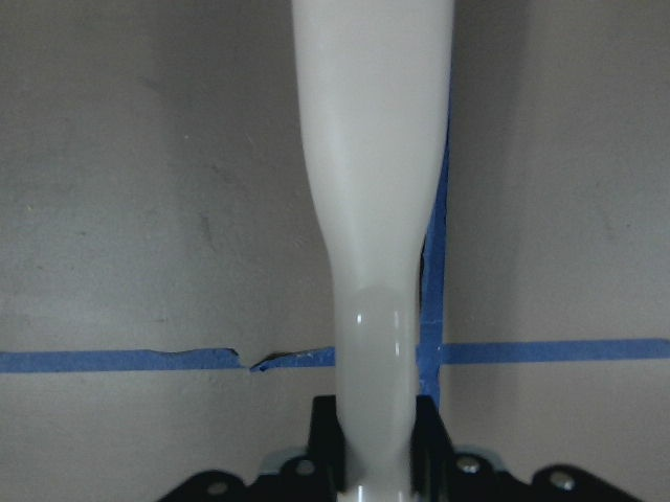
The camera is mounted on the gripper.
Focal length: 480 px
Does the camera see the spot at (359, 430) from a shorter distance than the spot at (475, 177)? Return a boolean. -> True
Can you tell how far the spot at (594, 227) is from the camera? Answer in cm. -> Estimated at 19.7 cm.
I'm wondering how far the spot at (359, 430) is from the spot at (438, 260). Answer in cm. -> Roughly 9.0 cm.
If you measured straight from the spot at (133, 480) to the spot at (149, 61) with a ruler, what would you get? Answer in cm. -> That's roughly 18.8 cm.
